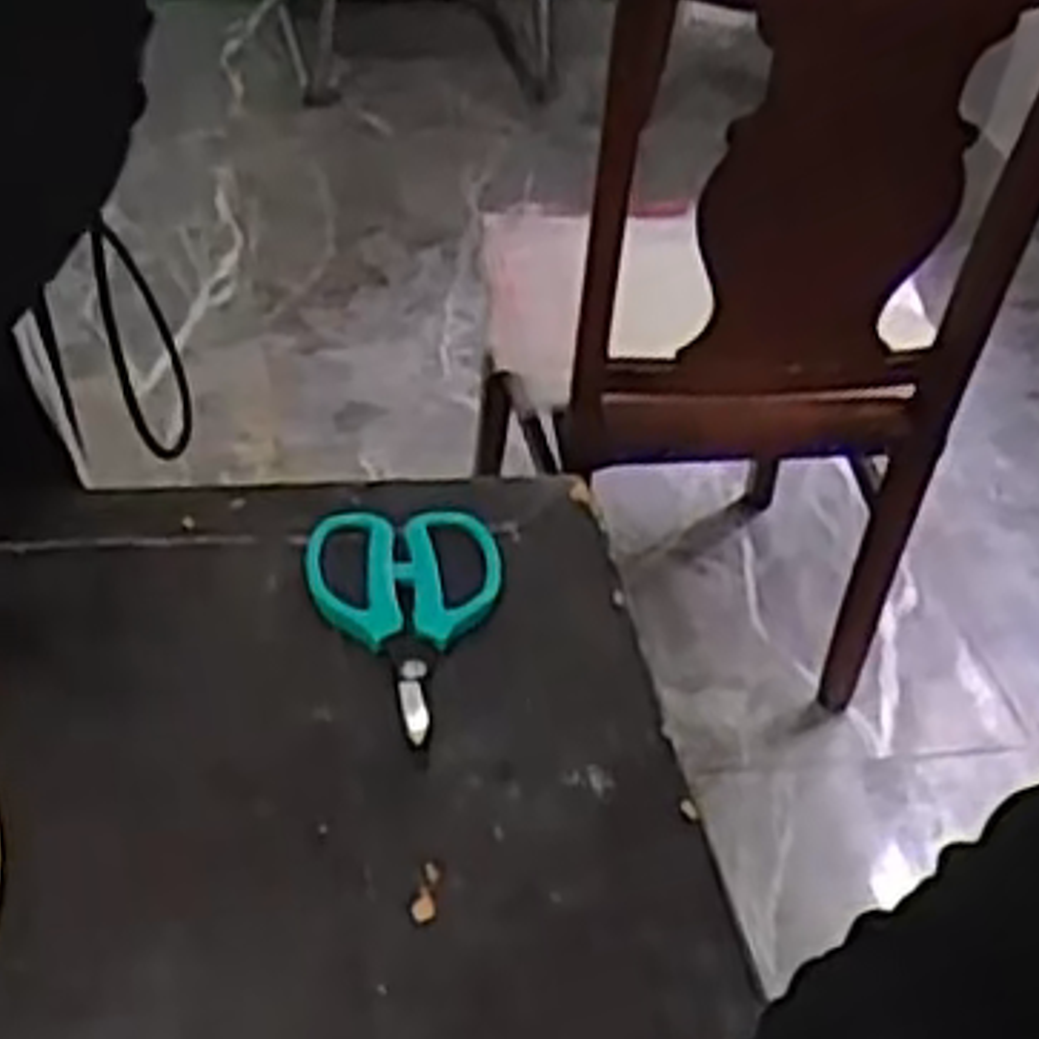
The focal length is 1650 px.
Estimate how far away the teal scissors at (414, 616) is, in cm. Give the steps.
Edge pixels: (414, 511), (414, 751)
Real size across the line of sight ≈ 9.9 cm
Size in pixels = 751 - 511 = 240 px
Distance from the camera = focal length · real size / size in pixels = 1650 · 9.9 / 240 = 68.1 cm
